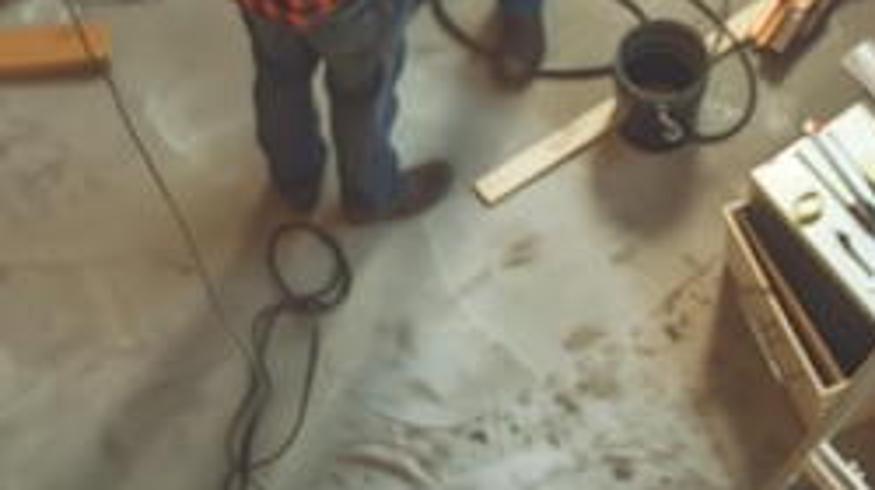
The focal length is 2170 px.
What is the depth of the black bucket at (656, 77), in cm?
481.2
